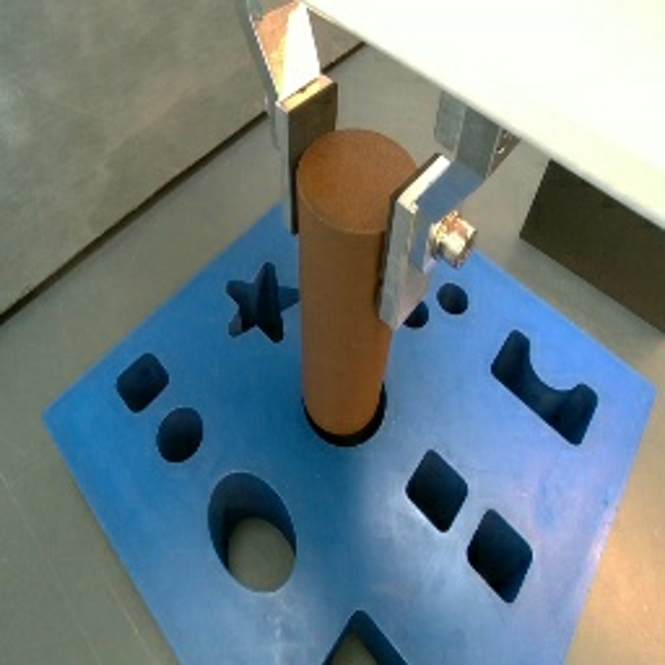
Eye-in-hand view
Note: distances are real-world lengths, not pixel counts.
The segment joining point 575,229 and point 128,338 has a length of 319 mm.
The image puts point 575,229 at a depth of 309 mm.
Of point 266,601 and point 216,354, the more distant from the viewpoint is point 216,354.
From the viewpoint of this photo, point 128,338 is 226 mm away.
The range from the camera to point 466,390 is 215 mm.
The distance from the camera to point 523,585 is 172 mm.
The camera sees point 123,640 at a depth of 204 mm.
